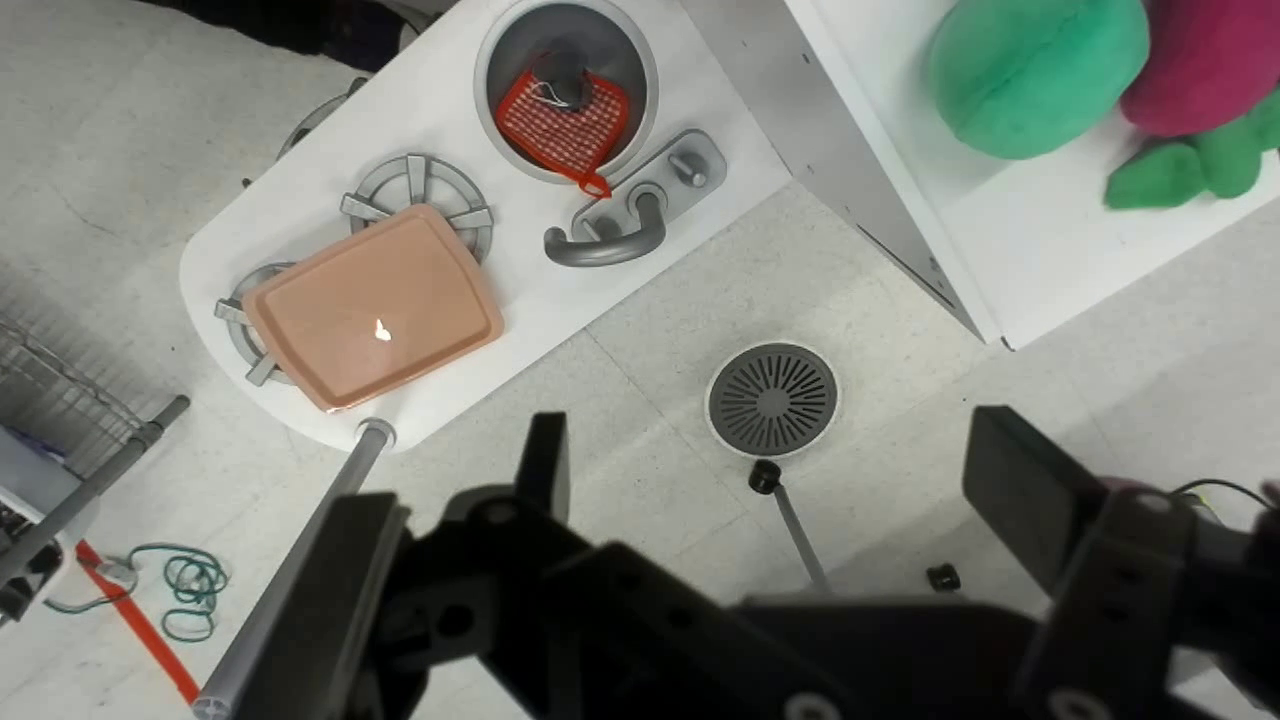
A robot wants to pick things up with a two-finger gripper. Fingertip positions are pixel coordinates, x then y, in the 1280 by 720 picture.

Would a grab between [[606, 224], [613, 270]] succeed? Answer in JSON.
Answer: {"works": true}

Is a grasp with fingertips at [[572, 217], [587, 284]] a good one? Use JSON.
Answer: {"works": true}

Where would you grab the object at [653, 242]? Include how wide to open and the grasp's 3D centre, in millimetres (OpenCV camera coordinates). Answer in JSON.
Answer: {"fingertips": [[601, 223], [606, 272]], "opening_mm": 38, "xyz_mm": [-26, -87, 568]}

